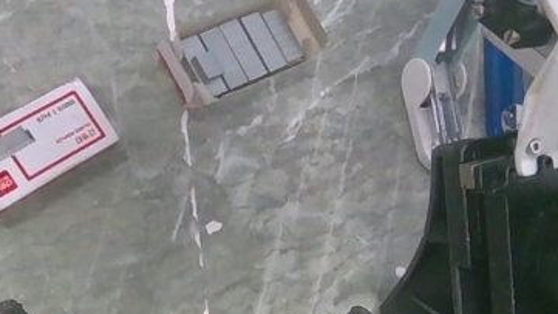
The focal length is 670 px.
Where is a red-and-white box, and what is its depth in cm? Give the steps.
Location: (27, 146)
Opposite edges: (15, 110), (55, 178)
Size in pixels = √((55 - 15)² + (178 - 110)²) = 79 px
Physical size ≈ 3.7 cm
Depth = focal length · physical size / size in pixels = 670 · 3.7 / 79 = 31.4 cm
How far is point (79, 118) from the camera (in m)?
0.32
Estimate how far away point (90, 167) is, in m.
0.33
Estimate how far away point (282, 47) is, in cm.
37.2
